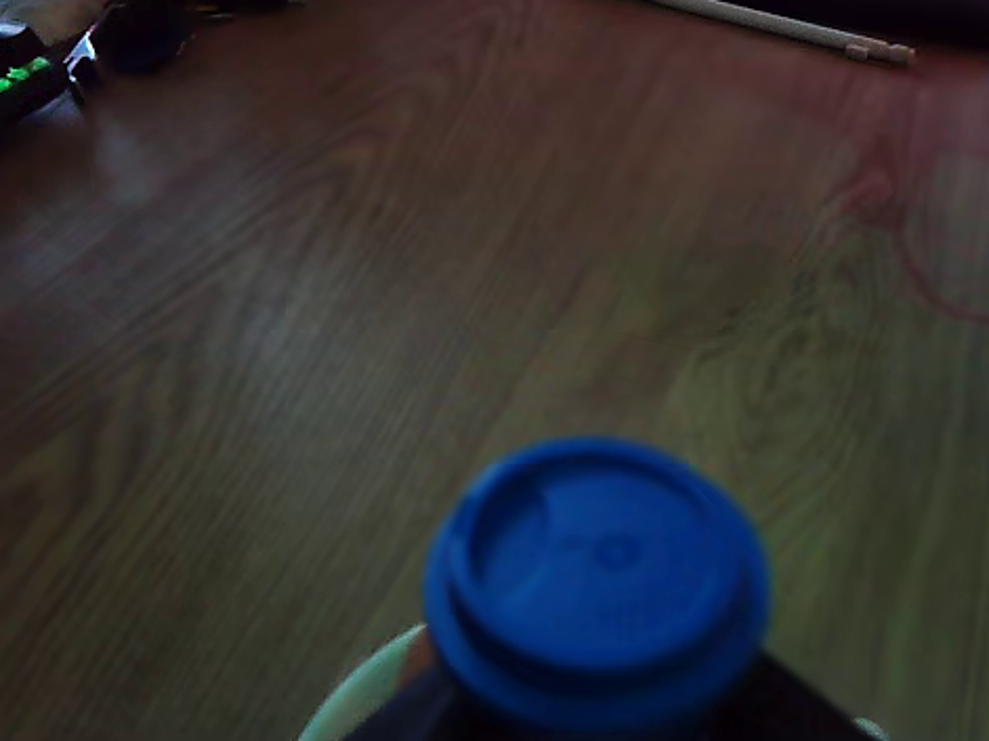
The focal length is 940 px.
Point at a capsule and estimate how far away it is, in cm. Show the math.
Location: (595, 595)
Edges: (433, 540), (723, 695)
Apparent size = √((723 - 433)² + (695 - 540)²) = 329 px
Actual size ≈ 3.3 cm
Distance = focal length × actual size / apparent size = 940 × 3.3 / 329 = 9.4 cm
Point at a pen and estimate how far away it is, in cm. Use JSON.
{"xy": [769, 24], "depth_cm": 45.9}
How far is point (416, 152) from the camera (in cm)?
38.3
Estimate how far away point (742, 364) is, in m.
0.313
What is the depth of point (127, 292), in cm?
32.0
